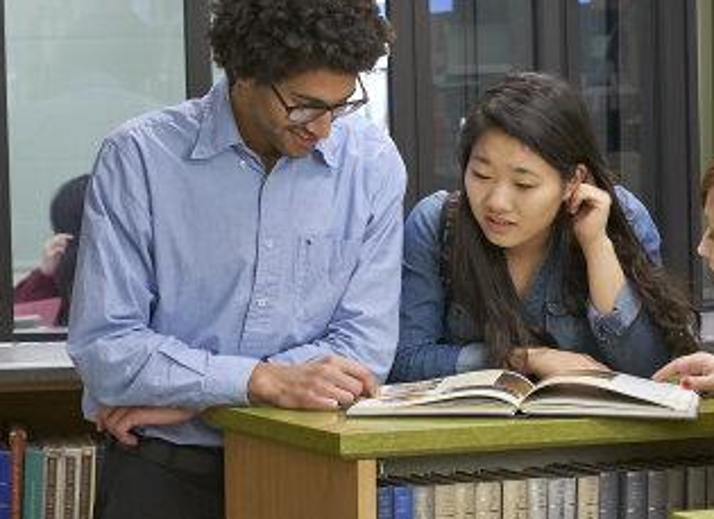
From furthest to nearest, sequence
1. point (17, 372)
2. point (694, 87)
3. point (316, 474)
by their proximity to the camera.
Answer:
1. point (694, 87)
2. point (17, 372)
3. point (316, 474)

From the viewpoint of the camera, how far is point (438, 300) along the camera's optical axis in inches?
143

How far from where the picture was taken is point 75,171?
5898 millimetres

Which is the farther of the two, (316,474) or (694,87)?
(694,87)

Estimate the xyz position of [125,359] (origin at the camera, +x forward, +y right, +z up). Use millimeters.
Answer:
(3286, -328, -142)

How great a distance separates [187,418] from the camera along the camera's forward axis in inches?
132

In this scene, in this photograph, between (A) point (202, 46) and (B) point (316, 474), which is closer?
(B) point (316, 474)

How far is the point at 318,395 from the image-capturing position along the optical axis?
10.6 ft

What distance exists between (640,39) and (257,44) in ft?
9.78

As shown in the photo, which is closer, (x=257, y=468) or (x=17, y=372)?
(x=257, y=468)

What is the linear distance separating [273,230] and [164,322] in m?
0.21

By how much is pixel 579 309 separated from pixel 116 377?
2.48 feet

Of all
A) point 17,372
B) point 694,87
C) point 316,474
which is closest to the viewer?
point 316,474

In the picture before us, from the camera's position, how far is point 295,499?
127 inches

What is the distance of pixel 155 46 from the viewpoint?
19.4 feet

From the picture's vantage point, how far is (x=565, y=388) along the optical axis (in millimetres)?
3253

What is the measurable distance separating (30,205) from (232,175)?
2.60 metres

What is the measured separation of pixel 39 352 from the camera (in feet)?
18.0

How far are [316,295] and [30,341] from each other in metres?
2.43

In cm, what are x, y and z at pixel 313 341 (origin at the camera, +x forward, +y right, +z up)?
(341, -6, -12)

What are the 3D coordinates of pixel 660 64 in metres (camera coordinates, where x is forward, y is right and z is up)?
(6.11, 0.80, 0.51)

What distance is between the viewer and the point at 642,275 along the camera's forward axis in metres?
3.57

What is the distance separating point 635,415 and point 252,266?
23.5 inches
